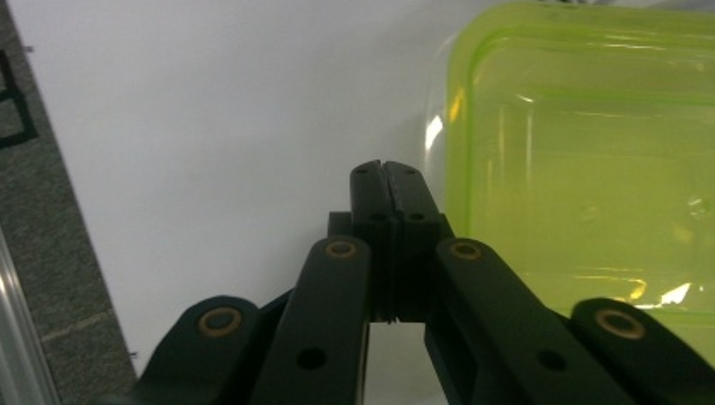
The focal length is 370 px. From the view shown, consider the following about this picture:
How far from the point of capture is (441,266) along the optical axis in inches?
2.97

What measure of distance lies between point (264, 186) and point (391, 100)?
60 mm

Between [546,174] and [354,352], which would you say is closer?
[354,352]

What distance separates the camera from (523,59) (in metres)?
0.157

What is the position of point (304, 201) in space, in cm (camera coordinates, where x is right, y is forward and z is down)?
(-2.0, 14.3, 0.0)

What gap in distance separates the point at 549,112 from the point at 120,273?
0.185 meters

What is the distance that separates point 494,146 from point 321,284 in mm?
116

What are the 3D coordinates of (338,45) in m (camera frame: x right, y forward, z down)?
(-0.007, 0.147, -0.062)

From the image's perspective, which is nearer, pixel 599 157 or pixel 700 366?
pixel 700 366

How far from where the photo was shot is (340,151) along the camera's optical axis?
145 mm

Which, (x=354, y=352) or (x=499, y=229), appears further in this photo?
(x=499, y=229)

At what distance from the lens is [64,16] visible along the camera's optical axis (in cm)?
14.1

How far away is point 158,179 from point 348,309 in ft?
0.362

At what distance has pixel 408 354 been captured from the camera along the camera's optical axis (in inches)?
5.60

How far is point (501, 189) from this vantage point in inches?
6.15

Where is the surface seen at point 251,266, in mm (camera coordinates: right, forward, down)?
(-40, 140, 24)

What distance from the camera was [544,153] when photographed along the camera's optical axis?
16.0 cm

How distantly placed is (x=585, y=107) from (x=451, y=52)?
6.6 centimetres

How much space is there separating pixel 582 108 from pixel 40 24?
0.222 metres

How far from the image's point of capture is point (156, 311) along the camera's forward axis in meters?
0.138

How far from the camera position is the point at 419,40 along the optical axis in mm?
149
